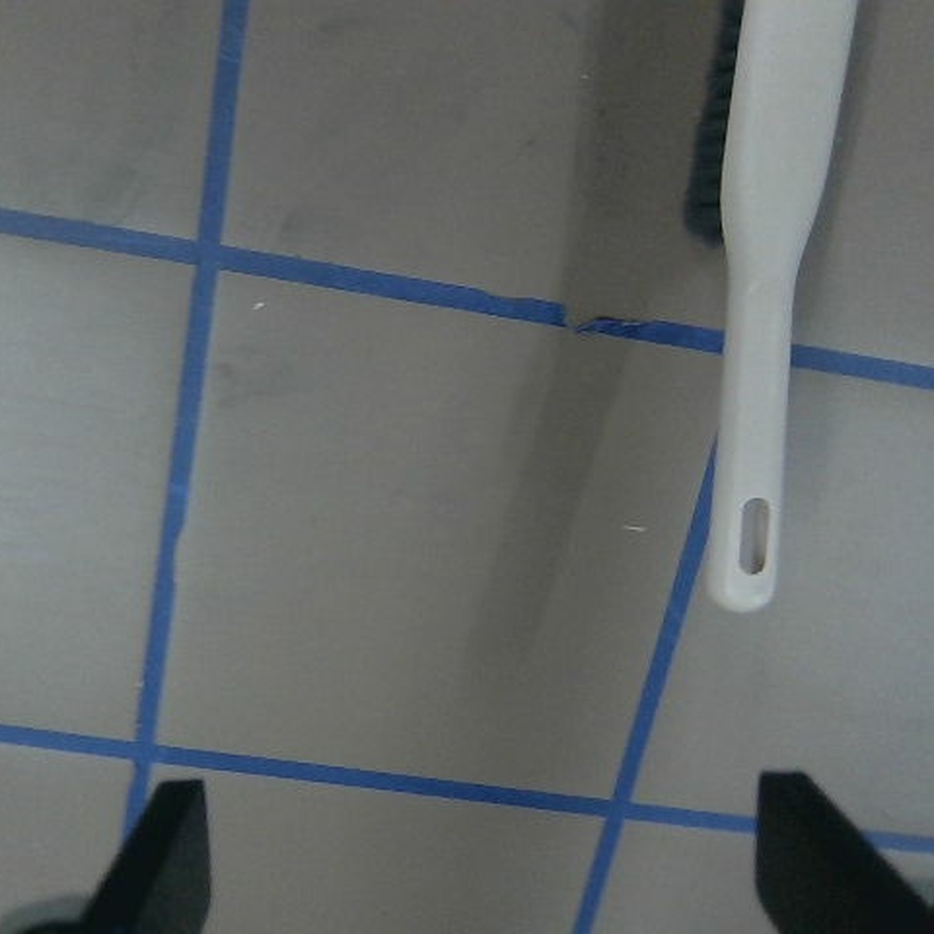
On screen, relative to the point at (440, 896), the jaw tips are higher.
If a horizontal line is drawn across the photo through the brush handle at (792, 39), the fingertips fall below it.
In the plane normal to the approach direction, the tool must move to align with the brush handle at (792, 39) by 12.0 centimetres right and 19.2 centimetres up.
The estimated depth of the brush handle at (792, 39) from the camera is 31.2 centimetres.
